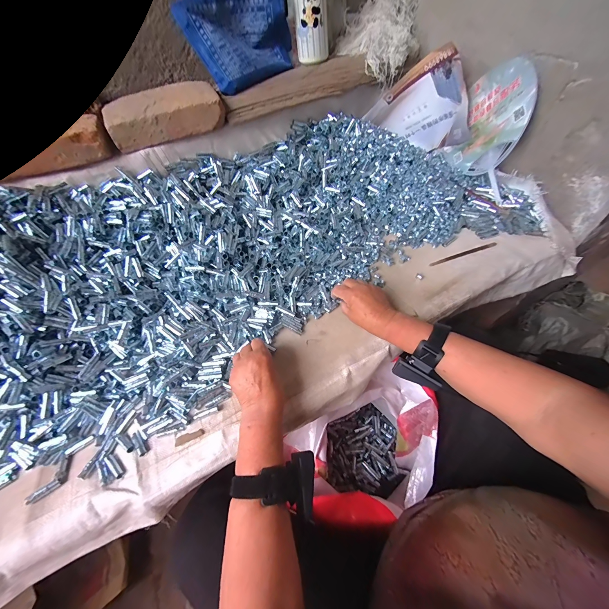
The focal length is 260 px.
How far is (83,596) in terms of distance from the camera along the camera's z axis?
64.7 cm

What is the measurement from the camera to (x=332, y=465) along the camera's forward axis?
56.5 centimetres

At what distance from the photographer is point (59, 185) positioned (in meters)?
0.512

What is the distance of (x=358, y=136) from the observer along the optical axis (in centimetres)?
67.0

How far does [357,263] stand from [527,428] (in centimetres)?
37.6

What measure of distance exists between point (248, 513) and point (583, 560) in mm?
280

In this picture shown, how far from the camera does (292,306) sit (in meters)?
0.498

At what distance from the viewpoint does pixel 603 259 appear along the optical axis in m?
1.281

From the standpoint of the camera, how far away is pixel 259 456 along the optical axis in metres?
0.311

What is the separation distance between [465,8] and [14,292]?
998 millimetres

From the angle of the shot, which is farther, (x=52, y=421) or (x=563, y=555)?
(x=52, y=421)

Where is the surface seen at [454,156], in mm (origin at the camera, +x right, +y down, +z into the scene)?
(395, -390, 691)

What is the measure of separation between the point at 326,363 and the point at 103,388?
378 millimetres

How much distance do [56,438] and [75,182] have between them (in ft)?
1.564

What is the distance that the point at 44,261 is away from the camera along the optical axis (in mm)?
485

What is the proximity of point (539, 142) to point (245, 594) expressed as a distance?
33.93 inches

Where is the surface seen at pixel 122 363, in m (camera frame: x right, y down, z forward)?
(-0.330, 0.106, 0.474)

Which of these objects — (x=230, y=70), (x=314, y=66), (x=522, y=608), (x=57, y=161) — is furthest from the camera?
(x=314, y=66)

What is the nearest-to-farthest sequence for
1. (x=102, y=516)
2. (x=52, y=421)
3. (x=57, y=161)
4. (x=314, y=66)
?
(x=102, y=516) < (x=52, y=421) < (x=57, y=161) < (x=314, y=66)

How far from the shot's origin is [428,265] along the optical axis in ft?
1.811

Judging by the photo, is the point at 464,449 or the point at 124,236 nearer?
the point at 464,449

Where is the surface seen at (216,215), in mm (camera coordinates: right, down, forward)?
(-197, -198, 584)

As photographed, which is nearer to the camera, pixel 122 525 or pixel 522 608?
pixel 522 608
